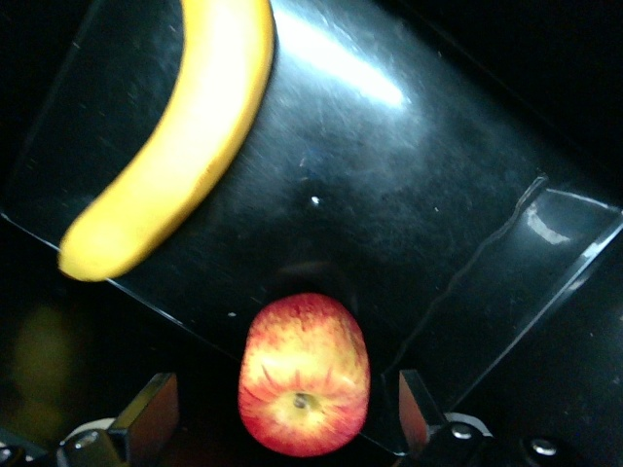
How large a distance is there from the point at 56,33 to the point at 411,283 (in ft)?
0.746

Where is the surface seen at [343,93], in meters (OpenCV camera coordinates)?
(0.015, -0.076, 0.198)

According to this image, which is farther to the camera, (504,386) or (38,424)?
(504,386)

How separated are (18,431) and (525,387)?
0.799ft

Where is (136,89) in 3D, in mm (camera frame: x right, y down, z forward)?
(-94, -79, 199)

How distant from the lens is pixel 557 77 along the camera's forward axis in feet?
0.532

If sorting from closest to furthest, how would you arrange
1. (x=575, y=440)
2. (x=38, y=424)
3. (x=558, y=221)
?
(x=38, y=424) < (x=575, y=440) < (x=558, y=221)

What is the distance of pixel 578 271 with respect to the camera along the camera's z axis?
222mm

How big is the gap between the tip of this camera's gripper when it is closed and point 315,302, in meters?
0.048

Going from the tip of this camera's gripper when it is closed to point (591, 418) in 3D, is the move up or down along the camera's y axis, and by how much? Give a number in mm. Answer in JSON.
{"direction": "down", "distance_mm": 23}

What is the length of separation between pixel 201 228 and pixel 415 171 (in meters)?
0.126

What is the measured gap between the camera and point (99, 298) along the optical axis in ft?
0.710

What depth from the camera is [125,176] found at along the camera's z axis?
17.6cm

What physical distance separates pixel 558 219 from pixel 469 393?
0.401 feet

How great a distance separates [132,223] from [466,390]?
225mm

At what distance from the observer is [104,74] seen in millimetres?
197

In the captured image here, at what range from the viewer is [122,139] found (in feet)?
0.675

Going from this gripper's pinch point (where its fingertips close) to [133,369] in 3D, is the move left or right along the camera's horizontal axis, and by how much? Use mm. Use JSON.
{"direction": "left", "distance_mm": 83}

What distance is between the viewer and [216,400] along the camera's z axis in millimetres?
210

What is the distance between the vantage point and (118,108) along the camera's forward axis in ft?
0.661

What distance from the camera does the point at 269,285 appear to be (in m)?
0.227

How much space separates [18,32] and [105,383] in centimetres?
16.3

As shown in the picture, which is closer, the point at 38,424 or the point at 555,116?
the point at 38,424

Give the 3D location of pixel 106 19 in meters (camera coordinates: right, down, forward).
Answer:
(-0.106, -0.111, 0.190)

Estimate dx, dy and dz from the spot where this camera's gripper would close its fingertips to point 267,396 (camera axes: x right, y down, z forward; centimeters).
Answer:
(-1.1, 1.0, 0.6)

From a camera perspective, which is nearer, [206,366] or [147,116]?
[147,116]

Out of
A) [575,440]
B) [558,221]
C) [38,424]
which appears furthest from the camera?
[558,221]
